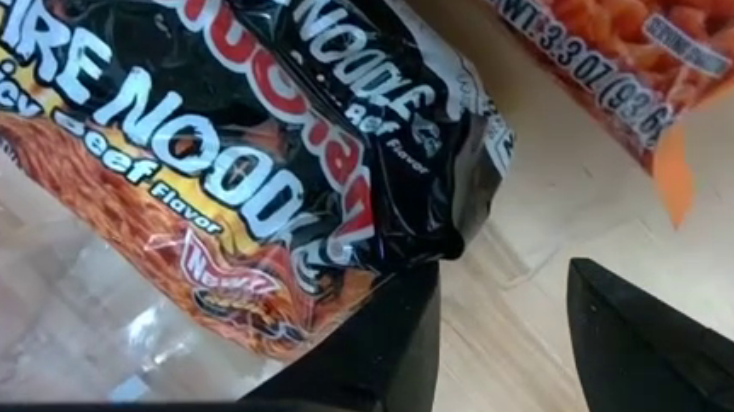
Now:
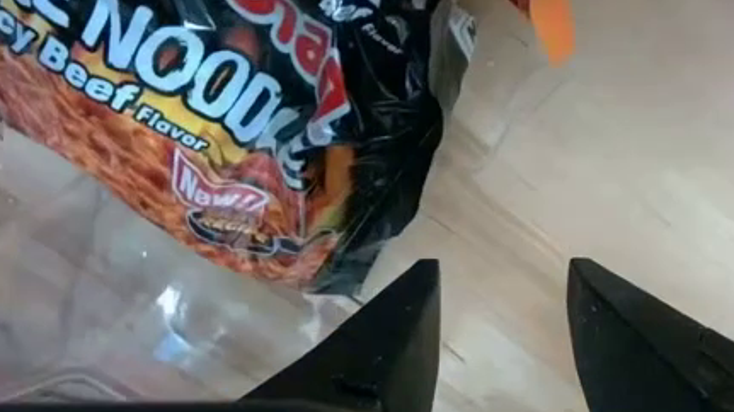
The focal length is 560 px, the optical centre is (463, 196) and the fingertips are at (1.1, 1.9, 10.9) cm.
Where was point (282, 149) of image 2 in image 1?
[297, 249]
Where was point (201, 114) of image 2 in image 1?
[218, 200]
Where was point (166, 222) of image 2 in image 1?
[171, 292]
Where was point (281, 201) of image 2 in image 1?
[291, 293]
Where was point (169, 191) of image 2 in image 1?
[176, 267]
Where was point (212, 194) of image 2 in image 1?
[219, 278]
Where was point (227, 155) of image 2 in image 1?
[239, 245]
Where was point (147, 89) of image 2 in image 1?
[165, 167]
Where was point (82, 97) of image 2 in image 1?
[99, 165]
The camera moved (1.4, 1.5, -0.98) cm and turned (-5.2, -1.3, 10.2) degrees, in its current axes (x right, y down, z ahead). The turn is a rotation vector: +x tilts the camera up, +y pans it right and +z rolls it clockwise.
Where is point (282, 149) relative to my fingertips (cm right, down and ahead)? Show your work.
Match in image 1: (297, 249)
Lens distortion: small
With the camera's turn undone = (297, 249) rotated by (5.2, 1.3, -10.2) degrees = (319, 225)
Shift in y = 225 - 149 = 76 px
Pixels from centre = 225 - 196 = 29 px
Depth = (focal length · move down - pixels from centre · move ahead) / shift = (560 · 1.5 - 29 · (-0.98)) / 76 = (840 - (-28.42)) / 76 = 868.42 / 76 = 11.4 cm
Right of the camera = (x - centre x) · depth / focal length = (282 - 463) · 11.4 / 560 = -3.7 cm
Down from the camera = (y - centre y) · depth / focal length = (149 - 196) · 11.4 / 560 = -1.0 cm
From the fingertips = (right, down, depth) - fingertips = (-3.7, -1.0, 11.4) - (1.1, 1.9, 10.9) = (-4.8, -2.9, 0.5) cm
If I closed now, would that point be between the fingertips? no
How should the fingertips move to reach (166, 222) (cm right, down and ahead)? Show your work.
Match in image 1: (171, 292)
Lens distortion: small
With the camera's turn undone = (171, 292) rotated by (5.2, 1.3, -10.2) degrees = (208, 287)
Shift in y = 287 - 222 = 65 px
Pixels from centre = 287 - 196 = 91 px
Depth = (focal length · move down - pixels from centre · move ahead) / shift = (560 · 1.5 - 91 · (-0.98)) / 65 = (840 - (-89.18)) / 65 = 929.18 / 65 = 14.3 cm
Right of the camera = (x - centre x) · depth / focal length = (166 - 463) · 14.3 / 560 = -7.6 cm
Down from the camera = (y - centre y) · depth / focal length = (222 - 196) · 14.3 / 560 = 0.7 cm
From the fingertips = (right, down, depth) - fingertips = (-7.6, 0.7, 14.3) - (1.1, 1.9, 10.9) = (-8.7, -1.2, 3.4) cm
If I closed now, would that point be between the fingertips? no
